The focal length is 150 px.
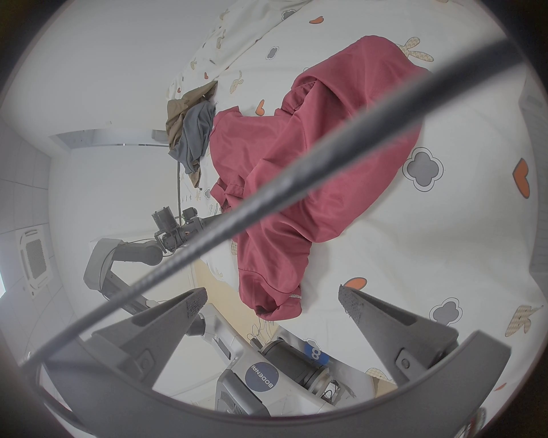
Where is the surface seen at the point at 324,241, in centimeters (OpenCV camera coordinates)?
(7.2, 3.2, 20.5)

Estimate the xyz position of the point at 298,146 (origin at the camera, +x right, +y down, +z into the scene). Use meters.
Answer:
(0.033, -0.097, 0.184)

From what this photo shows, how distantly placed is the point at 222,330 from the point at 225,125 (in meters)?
0.595

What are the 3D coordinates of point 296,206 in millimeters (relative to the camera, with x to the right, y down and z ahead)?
(32, -18, 203)

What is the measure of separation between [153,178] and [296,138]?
3411mm

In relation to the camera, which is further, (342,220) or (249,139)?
(249,139)

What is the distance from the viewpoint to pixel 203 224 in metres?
0.398

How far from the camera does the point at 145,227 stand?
229.1cm

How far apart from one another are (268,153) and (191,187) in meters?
0.731

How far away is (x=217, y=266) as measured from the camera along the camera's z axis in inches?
22.79

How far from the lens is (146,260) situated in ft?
1.044

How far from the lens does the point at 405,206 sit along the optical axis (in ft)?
0.447

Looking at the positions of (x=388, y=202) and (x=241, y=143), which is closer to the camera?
(x=388, y=202)

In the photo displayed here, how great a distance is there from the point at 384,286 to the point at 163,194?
344.7 centimetres

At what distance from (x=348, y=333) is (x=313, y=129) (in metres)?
0.312

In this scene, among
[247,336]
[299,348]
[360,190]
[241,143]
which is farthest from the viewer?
[247,336]

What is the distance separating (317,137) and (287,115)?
0.284 ft

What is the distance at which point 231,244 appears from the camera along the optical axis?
454 mm

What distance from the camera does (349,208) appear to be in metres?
0.166

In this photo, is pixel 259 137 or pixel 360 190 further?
pixel 259 137

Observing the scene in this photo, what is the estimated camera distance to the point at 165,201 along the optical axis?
2592 millimetres

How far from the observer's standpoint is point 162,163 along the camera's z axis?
254.2cm

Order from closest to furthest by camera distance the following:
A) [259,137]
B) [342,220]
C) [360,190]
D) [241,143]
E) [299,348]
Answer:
[360,190]
[342,220]
[259,137]
[241,143]
[299,348]
